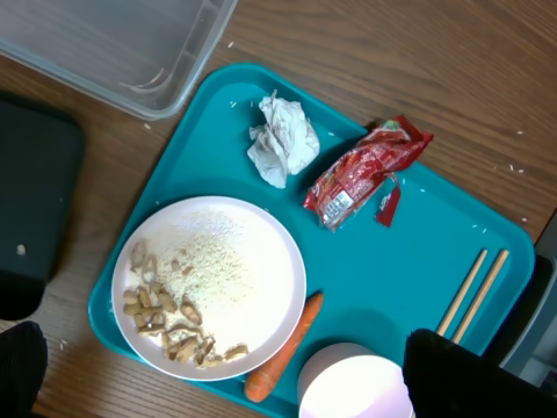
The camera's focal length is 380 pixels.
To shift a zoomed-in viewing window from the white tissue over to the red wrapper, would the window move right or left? Right.
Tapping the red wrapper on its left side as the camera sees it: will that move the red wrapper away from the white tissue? Yes.
